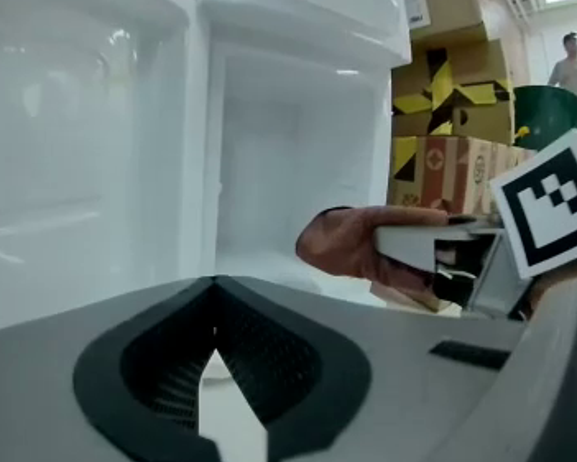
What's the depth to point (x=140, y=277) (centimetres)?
The depth is 19.7 cm.
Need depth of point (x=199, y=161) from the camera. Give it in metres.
About 0.195 m.
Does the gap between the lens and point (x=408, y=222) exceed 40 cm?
no
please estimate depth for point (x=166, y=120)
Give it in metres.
Somewhere near 0.162 m.
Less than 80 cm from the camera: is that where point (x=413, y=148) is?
yes
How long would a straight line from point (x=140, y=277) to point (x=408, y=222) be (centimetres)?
Straight line: 24.2 cm.
